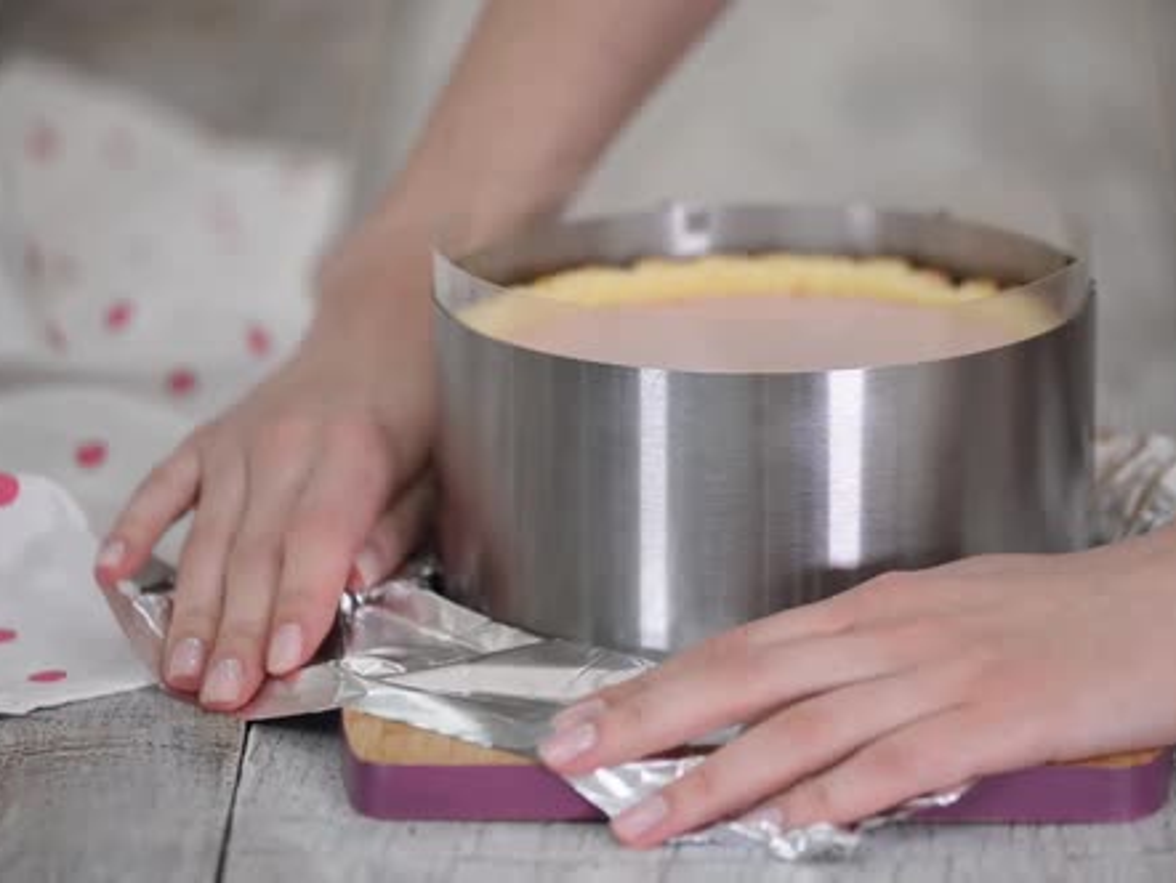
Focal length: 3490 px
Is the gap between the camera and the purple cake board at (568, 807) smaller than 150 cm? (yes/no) yes
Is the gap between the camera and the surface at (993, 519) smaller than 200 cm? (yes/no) yes
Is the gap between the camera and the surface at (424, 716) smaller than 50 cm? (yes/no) no
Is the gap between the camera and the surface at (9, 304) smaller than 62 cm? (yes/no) no
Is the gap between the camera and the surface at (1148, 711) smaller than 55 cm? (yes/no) no
